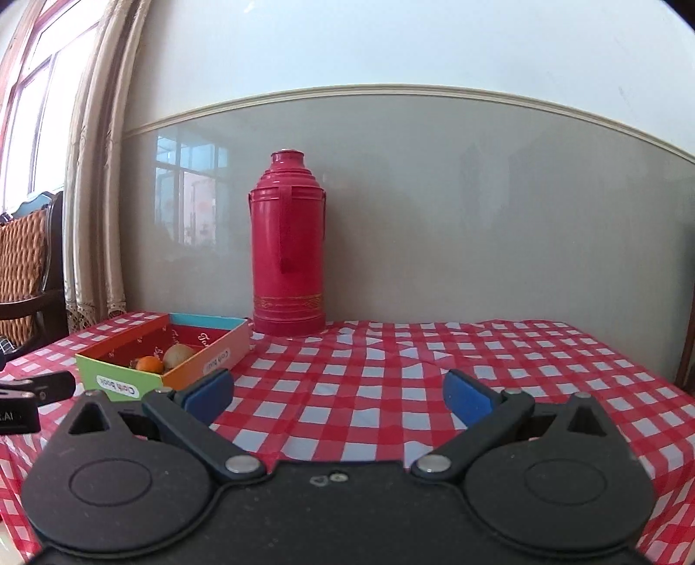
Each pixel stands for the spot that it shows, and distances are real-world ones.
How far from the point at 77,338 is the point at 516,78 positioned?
1.19 m

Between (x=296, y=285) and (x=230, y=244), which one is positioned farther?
(x=230, y=244)

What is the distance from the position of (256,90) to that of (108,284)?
2.155 feet

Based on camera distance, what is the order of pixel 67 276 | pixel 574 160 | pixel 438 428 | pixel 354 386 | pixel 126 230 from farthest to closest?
1. pixel 126 230
2. pixel 67 276
3. pixel 574 160
4. pixel 354 386
5. pixel 438 428

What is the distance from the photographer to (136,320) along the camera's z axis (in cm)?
68.0

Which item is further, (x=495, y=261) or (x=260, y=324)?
(x=495, y=261)

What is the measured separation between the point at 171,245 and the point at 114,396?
22.16 inches

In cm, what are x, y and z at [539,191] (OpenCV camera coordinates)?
(46.5, -24.0, 62.2)

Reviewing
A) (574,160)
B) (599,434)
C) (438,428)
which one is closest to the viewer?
(599,434)

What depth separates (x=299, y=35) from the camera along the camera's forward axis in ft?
2.10

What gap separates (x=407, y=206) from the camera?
0.68 m

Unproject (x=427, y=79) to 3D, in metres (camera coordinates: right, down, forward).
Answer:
(0.206, -0.510, 0.623)

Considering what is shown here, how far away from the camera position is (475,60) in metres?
0.59

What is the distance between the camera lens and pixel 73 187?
0.63 m

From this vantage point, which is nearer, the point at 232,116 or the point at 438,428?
the point at 438,428

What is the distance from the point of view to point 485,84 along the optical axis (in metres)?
0.60

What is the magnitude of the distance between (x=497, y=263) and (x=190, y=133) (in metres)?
0.83

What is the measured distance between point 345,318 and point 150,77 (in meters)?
0.96

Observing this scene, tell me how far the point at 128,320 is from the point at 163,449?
792 mm

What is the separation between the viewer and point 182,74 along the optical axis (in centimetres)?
69.6

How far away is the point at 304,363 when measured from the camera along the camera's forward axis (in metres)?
0.48

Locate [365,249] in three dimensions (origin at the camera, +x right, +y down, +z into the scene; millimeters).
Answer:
(54, -99, 706)

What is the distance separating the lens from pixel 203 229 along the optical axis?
0.75 m
